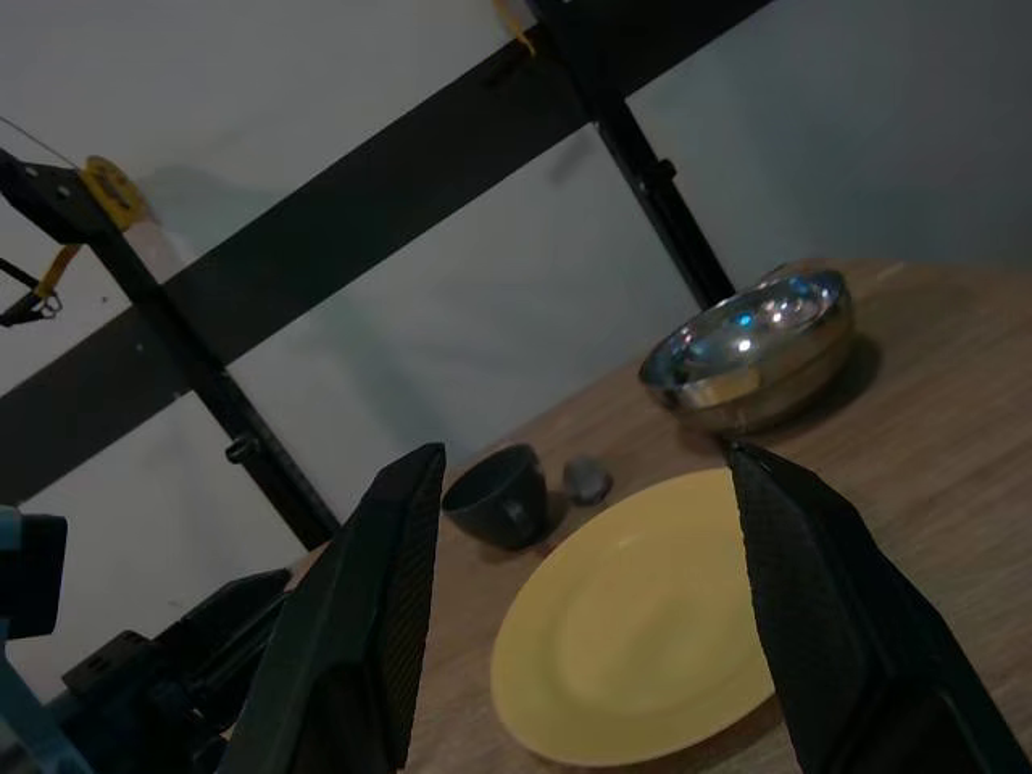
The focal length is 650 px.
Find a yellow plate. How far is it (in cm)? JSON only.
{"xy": [629, 657], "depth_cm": 34.3}
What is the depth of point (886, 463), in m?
0.347
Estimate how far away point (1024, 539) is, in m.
0.254
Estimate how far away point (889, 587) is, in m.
0.071
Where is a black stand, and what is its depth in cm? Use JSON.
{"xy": [52, 197], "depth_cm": 98.4}
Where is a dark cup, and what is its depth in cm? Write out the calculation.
Pixel: (495, 503)
Edges: (463, 531), (544, 477)
Apparent size = √((544 - 463)² + (531 - 477)²) = 97 px
Actual size ≈ 8.1 cm
Depth = focal length × actual size / apparent size = 650 × 8.1 / 97 = 54.3 cm
